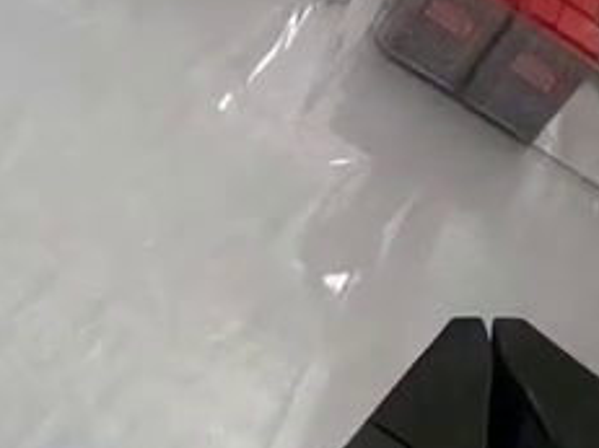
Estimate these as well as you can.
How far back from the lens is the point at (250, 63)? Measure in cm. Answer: About 51.5 cm.
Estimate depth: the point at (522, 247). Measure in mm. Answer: About 509 mm.
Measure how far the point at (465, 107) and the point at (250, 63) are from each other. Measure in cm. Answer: About 15.7 cm.
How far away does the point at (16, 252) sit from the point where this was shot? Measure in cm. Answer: About 37.7 cm.
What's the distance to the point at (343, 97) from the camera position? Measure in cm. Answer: About 52.9 cm.
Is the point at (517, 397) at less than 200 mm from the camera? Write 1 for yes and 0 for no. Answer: 1
